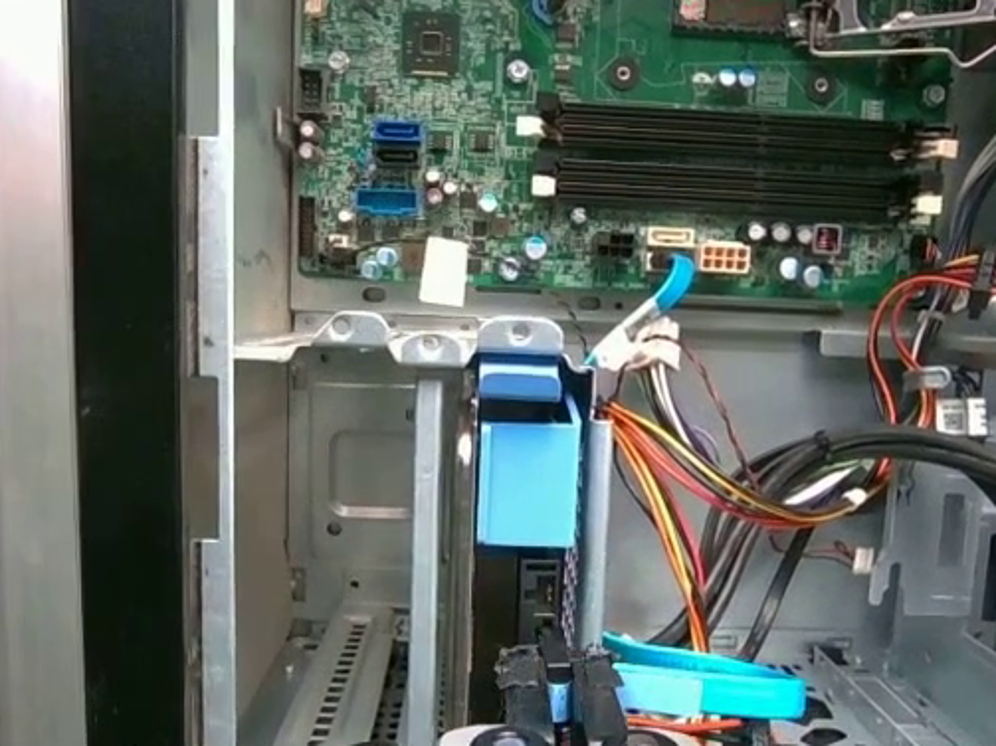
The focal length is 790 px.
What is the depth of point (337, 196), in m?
0.291
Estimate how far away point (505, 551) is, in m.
0.170
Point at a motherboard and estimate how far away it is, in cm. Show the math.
Location: (583, 101)
Edge pixels: (297, 89), (944, 116)
Size in the image = √((944 − 297)² + (116 − 89)²) = 648 px
Actual size ≈ 24.2 cm
Depth = focal length × actual size / size in the image = 790 × 24.2 / 648 = 29.5 cm
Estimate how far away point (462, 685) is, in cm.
17.4
